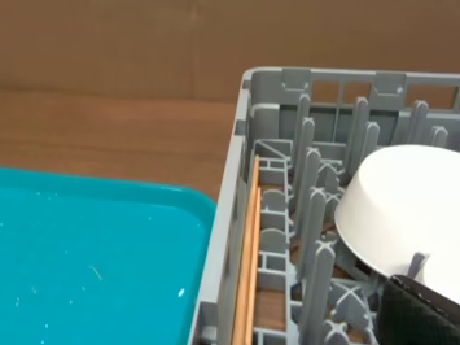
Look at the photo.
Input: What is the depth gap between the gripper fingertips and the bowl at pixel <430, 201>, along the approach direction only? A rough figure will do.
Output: 15 centimeters
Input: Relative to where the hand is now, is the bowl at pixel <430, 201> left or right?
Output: right
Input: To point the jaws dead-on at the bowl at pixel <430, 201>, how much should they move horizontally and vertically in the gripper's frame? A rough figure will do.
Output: right by 15 centimeters, down by 7 centimeters
